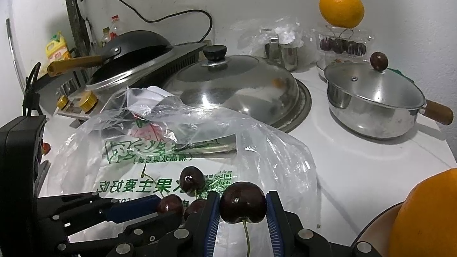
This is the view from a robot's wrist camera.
1. Which has the lower depth value, the orange @ x=341, y=7 or the dark red glossy cherry @ x=242, y=201? Use a full sentence.
Between the orange @ x=341, y=7 and the dark red glossy cherry @ x=242, y=201, the one more in the foreground is the dark red glossy cherry.
2. The dark red glossy cherry @ x=242, y=201: how wide? No need to be exact. Use a full sentence.
Edge to edge, the dark red glossy cherry @ x=242, y=201 spans 3 centimetres.
3. how far is it the dark red glossy cherry @ x=242, y=201 to the orange @ x=341, y=7
No need to be exact. Use a full sentence.
A string stretched from the dark red glossy cherry @ x=242, y=201 to the orange @ x=341, y=7 would measure 37 centimetres.
